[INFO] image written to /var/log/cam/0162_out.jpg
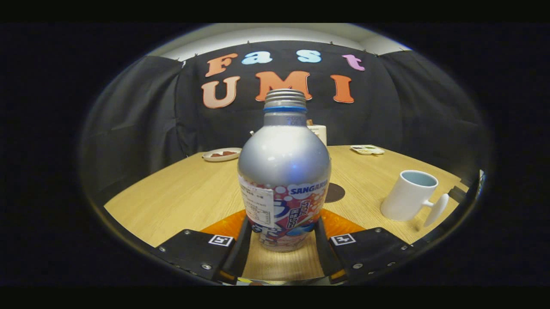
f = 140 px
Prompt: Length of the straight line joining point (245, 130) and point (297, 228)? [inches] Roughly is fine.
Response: 31 in.

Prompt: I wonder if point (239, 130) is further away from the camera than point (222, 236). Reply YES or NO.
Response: YES.

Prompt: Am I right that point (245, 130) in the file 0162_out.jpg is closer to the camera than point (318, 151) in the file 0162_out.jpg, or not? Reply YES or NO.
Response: NO.

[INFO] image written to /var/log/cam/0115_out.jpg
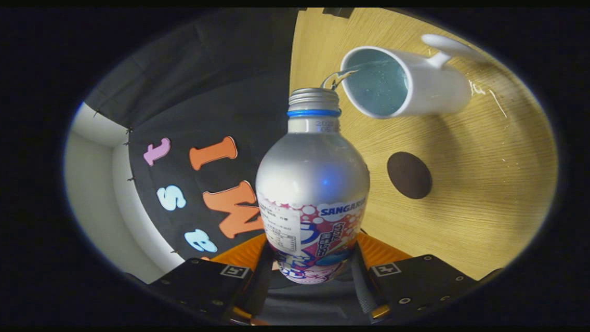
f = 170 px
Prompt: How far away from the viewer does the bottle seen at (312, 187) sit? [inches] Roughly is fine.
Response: 3 in.

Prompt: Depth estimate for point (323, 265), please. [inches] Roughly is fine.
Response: 4 in.

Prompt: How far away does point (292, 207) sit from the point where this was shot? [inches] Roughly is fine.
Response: 3 in.

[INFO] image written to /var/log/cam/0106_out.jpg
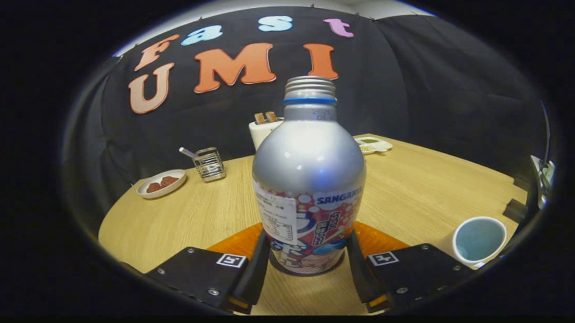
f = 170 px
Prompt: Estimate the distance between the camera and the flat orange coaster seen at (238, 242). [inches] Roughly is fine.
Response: 4 in.

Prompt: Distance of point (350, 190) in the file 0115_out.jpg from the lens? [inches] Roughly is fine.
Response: 3 in.

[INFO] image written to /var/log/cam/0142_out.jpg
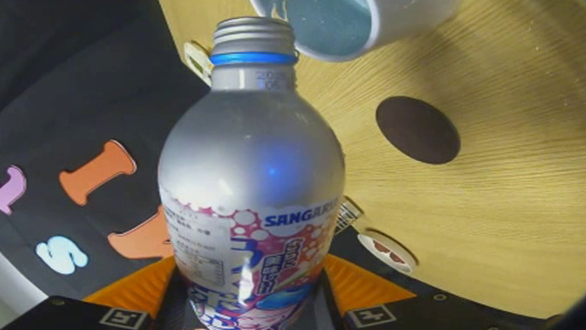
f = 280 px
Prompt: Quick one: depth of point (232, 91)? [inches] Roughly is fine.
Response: 3 in.

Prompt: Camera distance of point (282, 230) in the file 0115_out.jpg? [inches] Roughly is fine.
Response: 3 in.

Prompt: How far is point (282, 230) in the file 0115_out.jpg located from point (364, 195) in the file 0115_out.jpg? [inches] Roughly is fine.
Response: 2 in.

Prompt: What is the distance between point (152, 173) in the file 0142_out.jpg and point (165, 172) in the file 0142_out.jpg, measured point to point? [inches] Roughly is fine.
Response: 25 in.

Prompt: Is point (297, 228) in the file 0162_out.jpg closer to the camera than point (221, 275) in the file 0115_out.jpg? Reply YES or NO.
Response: NO.

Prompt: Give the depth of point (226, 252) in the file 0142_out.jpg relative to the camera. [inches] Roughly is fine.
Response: 3 in.

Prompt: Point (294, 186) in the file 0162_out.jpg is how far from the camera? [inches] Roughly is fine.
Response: 3 in.

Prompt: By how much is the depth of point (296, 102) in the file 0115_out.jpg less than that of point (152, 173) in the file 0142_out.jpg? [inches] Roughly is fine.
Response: 21 in.

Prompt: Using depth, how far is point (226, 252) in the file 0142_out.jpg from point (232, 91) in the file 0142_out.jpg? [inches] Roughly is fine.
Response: 2 in.

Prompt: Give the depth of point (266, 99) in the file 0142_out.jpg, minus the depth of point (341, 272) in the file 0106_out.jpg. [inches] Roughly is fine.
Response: -2 in.

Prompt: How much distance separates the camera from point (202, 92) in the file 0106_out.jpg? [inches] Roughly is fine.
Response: 22 in.

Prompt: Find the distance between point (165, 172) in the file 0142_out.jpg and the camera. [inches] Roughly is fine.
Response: 3 in.

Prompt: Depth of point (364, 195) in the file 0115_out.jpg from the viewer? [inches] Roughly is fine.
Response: 3 in.

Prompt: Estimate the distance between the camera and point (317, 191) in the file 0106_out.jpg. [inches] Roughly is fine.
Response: 3 in.

